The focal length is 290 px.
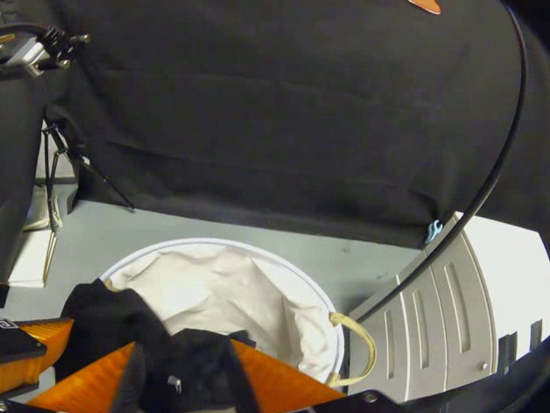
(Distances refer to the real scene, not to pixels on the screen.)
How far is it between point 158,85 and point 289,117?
16.28 inches

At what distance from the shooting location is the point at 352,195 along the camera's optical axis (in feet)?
3.622

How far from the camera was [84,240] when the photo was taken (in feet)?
3.025

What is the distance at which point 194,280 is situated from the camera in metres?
0.562

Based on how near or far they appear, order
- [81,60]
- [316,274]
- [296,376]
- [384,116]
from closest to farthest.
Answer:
[296,376]
[81,60]
[384,116]
[316,274]

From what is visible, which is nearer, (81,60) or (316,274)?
(81,60)

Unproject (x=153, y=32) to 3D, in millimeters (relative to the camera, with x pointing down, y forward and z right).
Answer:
(-541, 571, -271)

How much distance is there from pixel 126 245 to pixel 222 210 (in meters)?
0.416

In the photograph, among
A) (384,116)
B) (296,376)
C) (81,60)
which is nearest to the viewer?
(296,376)

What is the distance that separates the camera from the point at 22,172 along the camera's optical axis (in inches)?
26.80

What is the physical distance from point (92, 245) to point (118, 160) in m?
0.408

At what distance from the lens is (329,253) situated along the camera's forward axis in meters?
1.199

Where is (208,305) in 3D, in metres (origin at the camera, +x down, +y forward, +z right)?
(0.263, 0.606, -0.143)

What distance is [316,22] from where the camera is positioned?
0.621 metres

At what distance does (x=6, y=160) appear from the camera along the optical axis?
602 mm

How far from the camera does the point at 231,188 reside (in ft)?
3.467

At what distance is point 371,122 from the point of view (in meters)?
0.865

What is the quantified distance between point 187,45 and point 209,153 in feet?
1.400

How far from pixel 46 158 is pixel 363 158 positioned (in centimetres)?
117.3

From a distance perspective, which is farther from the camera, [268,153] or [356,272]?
[356,272]

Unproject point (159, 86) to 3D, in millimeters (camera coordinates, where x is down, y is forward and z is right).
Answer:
(-408, 703, -307)

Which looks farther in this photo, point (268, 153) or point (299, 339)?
point (268, 153)

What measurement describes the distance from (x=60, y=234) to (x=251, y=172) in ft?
2.772
